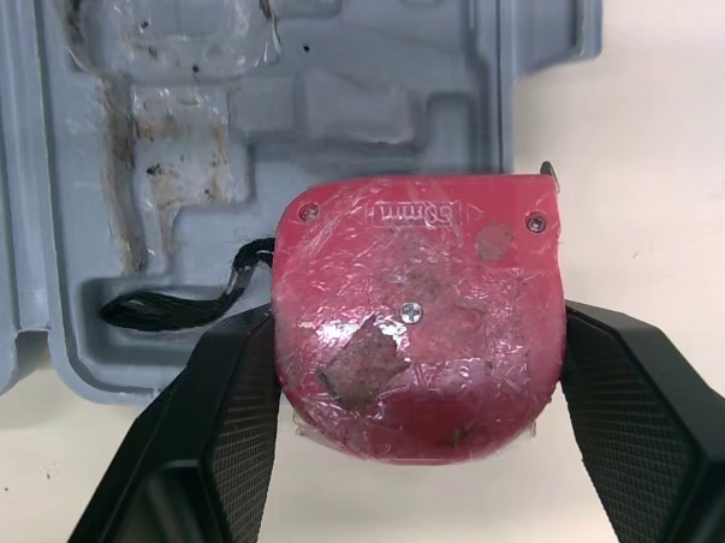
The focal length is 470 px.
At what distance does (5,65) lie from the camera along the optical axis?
0.398 feet

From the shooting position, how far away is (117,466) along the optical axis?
0.197 feet

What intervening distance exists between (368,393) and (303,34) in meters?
0.100

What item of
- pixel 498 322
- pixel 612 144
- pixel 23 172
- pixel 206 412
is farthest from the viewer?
pixel 612 144

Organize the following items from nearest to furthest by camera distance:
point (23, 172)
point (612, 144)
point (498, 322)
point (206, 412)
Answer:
point (206, 412)
point (498, 322)
point (23, 172)
point (612, 144)

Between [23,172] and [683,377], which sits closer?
[683,377]

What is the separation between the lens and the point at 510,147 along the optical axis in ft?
0.420

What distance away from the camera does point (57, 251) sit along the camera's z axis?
126mm

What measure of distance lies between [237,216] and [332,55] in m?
0.052

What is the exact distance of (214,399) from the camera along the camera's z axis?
0.066m

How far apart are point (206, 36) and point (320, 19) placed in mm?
32

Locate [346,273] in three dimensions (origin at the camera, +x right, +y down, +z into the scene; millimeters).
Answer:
(-3, 0, 91)

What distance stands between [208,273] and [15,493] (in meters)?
0.088

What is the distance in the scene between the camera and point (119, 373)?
12.8 centimetres

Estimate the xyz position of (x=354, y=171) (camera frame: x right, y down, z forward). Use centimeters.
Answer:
(-0.2, -2.8, 13.3)

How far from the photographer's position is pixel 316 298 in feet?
0.297

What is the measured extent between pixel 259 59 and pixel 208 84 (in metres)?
0.016

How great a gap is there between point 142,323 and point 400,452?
0.081 meters

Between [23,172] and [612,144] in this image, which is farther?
[612,144]

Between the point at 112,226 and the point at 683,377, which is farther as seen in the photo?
the point at 112,226

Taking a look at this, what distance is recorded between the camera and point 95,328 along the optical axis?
0.129 m

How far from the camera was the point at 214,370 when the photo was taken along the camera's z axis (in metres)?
0.073

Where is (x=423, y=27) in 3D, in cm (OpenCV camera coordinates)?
(1.7, -6.9, 13.1)
